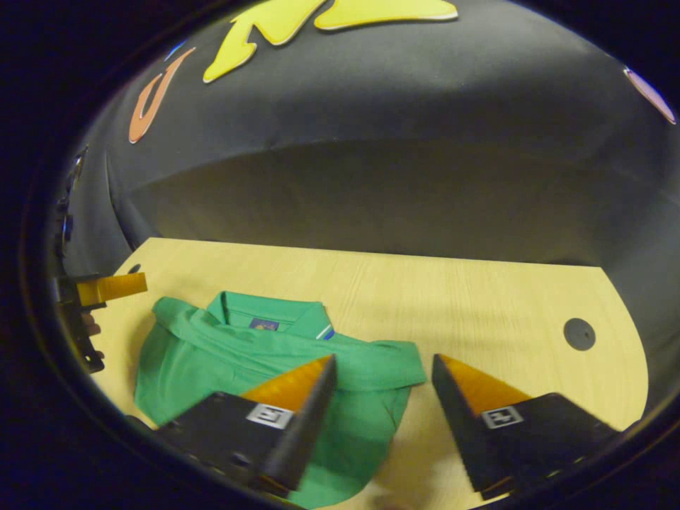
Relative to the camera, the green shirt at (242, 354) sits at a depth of 0.195 m.
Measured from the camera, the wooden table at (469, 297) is 0.229 m away.
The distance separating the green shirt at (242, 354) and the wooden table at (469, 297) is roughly 0.262 m.
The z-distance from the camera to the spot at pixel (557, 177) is 0.140 m.
